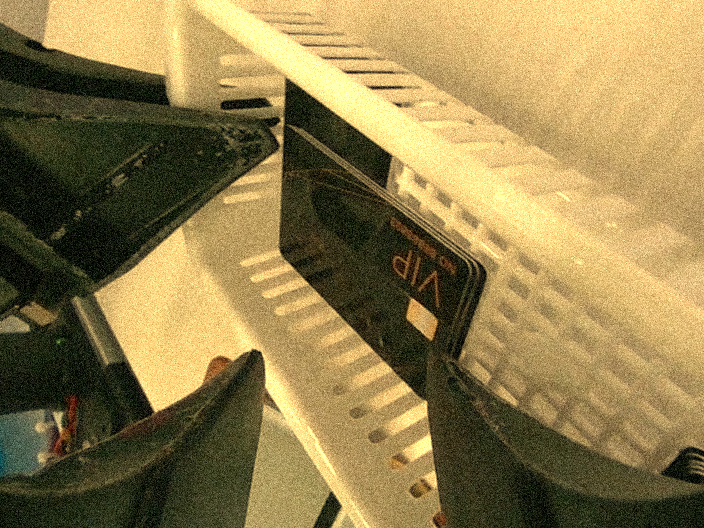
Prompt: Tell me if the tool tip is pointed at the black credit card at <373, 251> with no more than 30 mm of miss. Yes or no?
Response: yes

